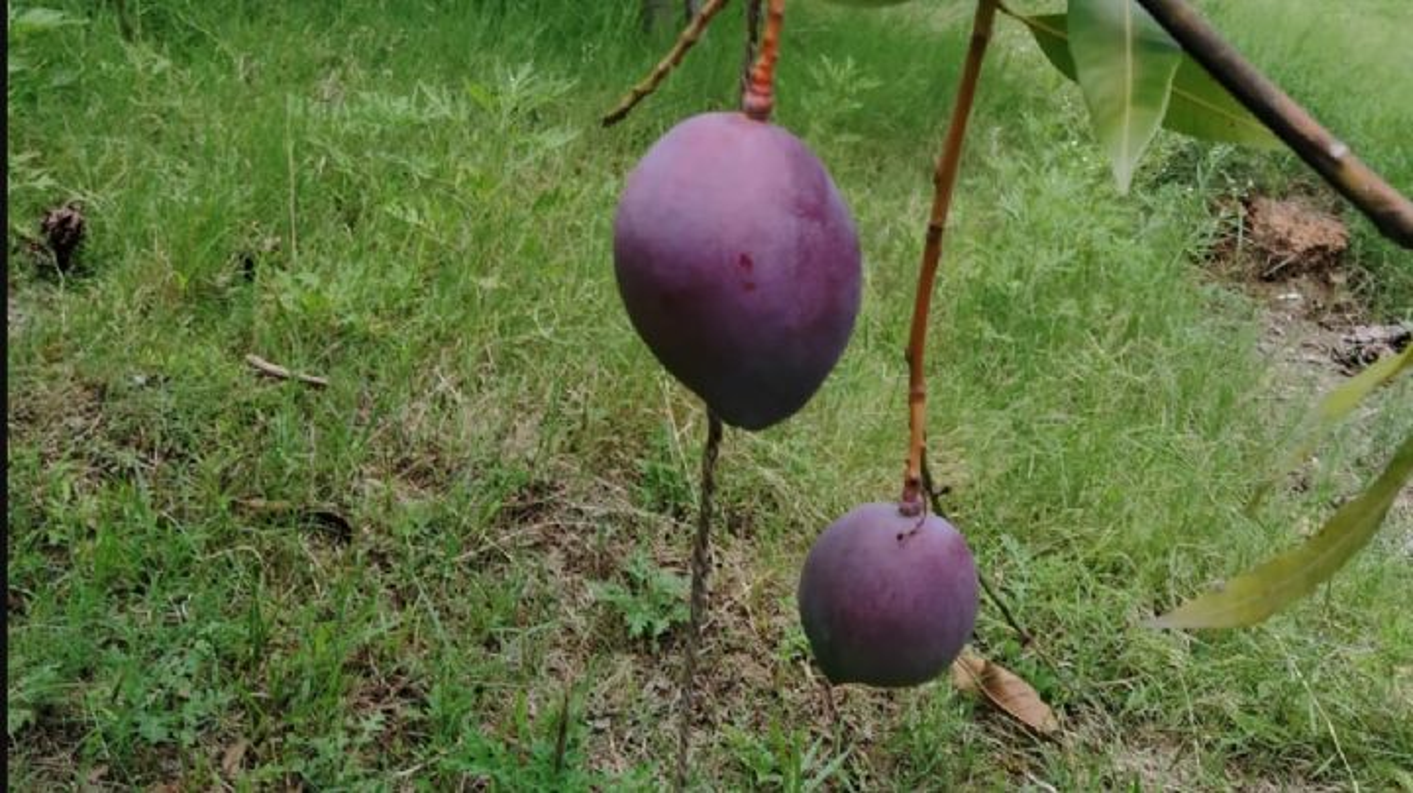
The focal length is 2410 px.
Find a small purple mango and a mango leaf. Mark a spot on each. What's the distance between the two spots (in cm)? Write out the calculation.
Small purple mango: at (888, 597), depth ≈ 103.0 cm
Mango leaf: at (1186, 91), depth ≈ 97.6 cm
Offset in the image plane ≈ 24.0 cm
Depth offset = 103.0 - 97.6 = 5.4 cm
Straight-line distance = √(offset in the image plane² + depth offset²) = √(24.0² + 5.4²) = 24.6 cm
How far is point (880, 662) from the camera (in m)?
1.045
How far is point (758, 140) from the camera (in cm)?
84.0
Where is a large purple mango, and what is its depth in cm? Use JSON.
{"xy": [736, 265], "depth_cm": 83.7}
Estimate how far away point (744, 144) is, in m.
0.838
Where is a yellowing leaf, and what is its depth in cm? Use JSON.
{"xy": [1335, 413], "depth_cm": 92.4}
